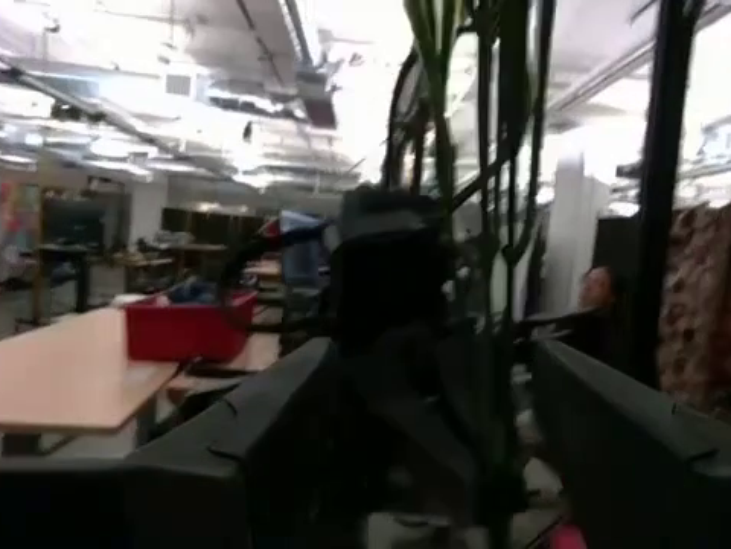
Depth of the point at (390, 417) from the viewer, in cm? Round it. 17cm
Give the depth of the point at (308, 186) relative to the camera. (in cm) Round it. 533cm
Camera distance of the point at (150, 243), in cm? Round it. 521cm
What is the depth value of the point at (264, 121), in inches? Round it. 205in
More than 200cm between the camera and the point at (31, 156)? Yep
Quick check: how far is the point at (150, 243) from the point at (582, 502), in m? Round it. 5.61m
